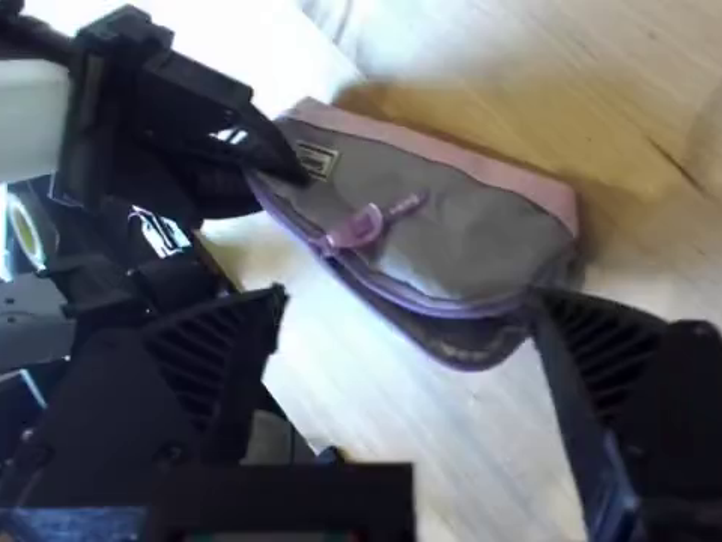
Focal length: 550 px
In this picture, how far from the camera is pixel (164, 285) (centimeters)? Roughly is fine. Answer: I'd say 56 cm.
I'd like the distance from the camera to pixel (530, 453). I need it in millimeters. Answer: It's about 376 mm away.
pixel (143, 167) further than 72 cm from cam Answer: no
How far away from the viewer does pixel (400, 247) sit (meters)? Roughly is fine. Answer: Close to 0.28 m.
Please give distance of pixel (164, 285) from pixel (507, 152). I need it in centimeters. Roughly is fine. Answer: Roughly 38 cm.
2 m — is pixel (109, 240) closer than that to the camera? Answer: yes
